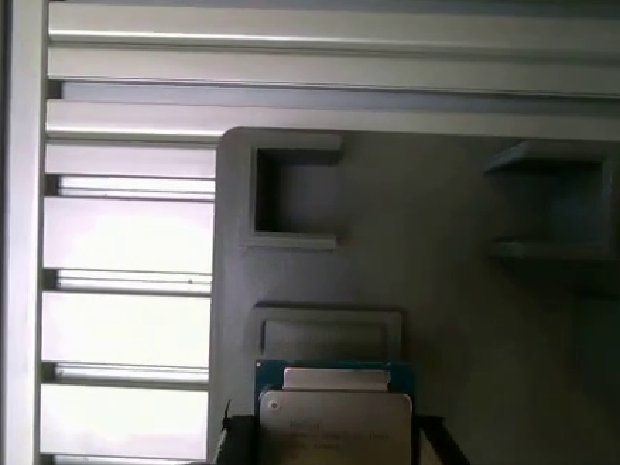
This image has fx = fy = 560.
Q1. Guess how far pixel (235, 413) is from the lens. I need it in cm. Tell me briefly.
A1. The camera is 22.4 cm from pixel (235, 413).

Q2. depth from camera for the grey fixture plate at (461, 286)
I need it in cm. Tell me briefly.
A2. The grey fixture plate at (461, 286) sits about 22.6 cm away.

Q3. Along the viewing direction, how far away is pixel (422, 320), in cm? Tell me briefly.
A3. Close to 22.5 cm.

Q4. what is distance of pixel (256, 269) to the camera
I need it in cm. Tell me briefly.
A4. Its depth is about 22.4 cm.

